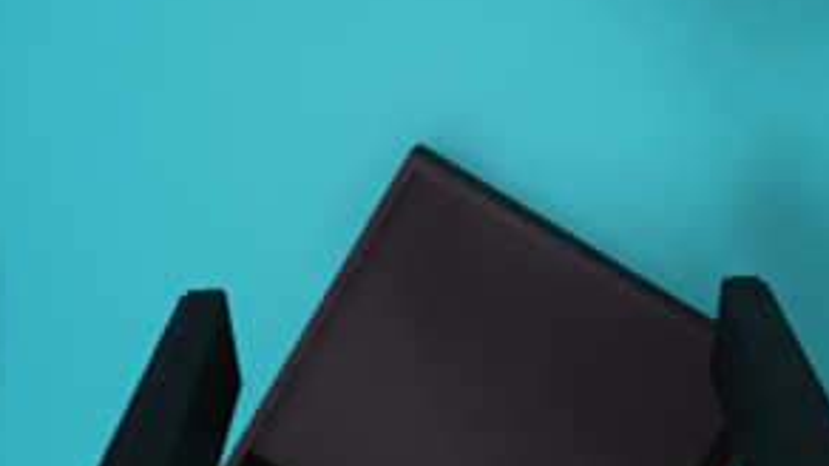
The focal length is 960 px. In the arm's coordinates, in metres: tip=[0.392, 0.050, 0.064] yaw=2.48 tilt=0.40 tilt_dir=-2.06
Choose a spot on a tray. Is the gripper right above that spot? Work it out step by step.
Tray: at (495, 421)
Where the gripper would land: (500, 210)
Offset right in the picture ≈ -0.003 m
Offset up in the picture ≈ -0.062 m
Picture right, in the arm's axes = (cos(yaw), sin(yaw)) = (cos(2.48), sin(2.48)) = (-0.789, 0.614)
Picture up, in the arm's axes = (-sin(yaw), cos(yaw)) = (-0.614, -0.789)
Move = offset right × picture right + offset up × picture up = -0.003 × (-0.789, 0.614) + (-0.062) × (-0.614, -0.789) = (0.040, 0.047) m
Goal = tip + move = (0.392, 0.050) + (0.040, 0.047) = (0.432, 0.097) m
Length of the move = √(0.040² + 0.047²) = 0.062 m
Lined up (within 0.02 m)? 0.062 ≥ 0.02, so no
